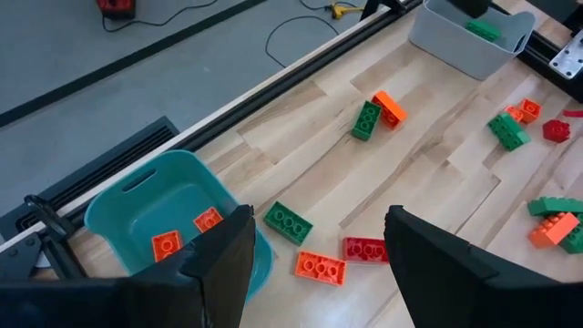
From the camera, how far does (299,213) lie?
1.440ft

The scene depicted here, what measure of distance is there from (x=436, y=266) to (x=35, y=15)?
2.279m

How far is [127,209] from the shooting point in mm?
388

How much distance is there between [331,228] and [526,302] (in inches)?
15.46

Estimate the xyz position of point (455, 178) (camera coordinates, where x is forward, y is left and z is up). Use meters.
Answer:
(0.488, -0.269, -0.018)

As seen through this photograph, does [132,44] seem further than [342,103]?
Yes

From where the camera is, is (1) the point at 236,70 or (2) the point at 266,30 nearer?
(1) the point at 236,70

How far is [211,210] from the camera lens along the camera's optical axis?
405 mm

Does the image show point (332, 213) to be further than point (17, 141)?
No

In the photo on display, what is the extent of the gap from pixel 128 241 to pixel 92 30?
1733 mm

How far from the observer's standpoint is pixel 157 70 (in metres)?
1.542

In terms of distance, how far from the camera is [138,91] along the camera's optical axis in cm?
148.0

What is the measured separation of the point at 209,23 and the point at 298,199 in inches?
63.75

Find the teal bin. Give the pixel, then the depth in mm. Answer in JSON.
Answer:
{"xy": [137, 205], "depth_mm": 399}

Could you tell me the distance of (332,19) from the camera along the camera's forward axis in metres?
1.814

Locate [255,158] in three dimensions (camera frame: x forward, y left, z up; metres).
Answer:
(0.468, 0.061, 0.014)

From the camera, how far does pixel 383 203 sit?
18.01 inches

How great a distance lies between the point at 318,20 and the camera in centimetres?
179.9
